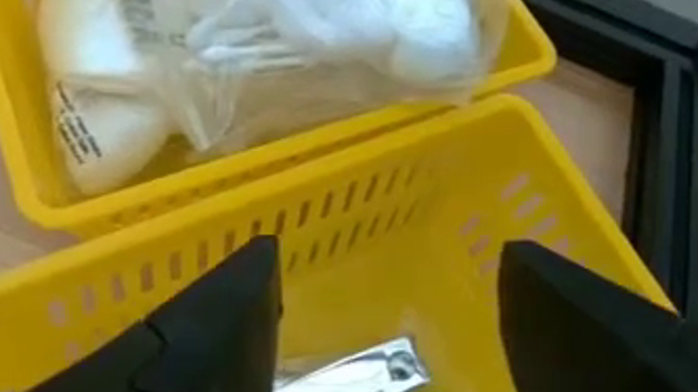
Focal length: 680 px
Tell me which of the spot at <621, 68> and the spot at <22, 93> is more distant from the lens.
Answer:
The spot at <621, 68>.
What's the camera's distance to the silvery clipper at <349, 390>, in cm?
Answer:
18.5 cm.
Less than 40 cm between the lens and the spot at <40, 143>? Yes or no?
Answer:
Yes.
Do you think the spot at <124, 325> or the spot at <592, 78> is closer to the camera?
Answer:
The spot at <124, 325>.
What's the distance from my viewpoint to the spot at <631, 342>, in cm?
Answer:
7.1 cm.
Report the depth value at the spot at <416, 164>. Answer in cm.
Answer:
18.3 cm.
I need the actual distance from the spot at <22, 93> to the silvery clipper at <349, 390>, not the on-screen one. Answer in cm.
Answer:
11.7 cm.
